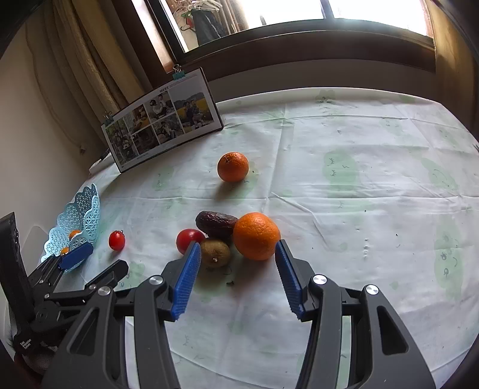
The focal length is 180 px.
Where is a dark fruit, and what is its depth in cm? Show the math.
Pixel: (217, 224)
Edge pixels: (212, 237), (218, 212)
Size in the image = sqrt((218 - 212)^2 + (237 - 212)^2) = 26 px
Actual size ≈ 2.2 cm
Distance from the camera = focal length * actual size / size in the image = 180 * 2.2 / 26 = 15.2 cm
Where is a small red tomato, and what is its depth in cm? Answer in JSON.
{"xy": [187, 235], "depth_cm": 16.6}
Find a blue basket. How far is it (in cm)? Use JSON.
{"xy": [80, 215], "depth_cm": 30.2}
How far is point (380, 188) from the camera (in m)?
0.150
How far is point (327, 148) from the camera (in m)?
0.217
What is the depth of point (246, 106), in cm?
38.5
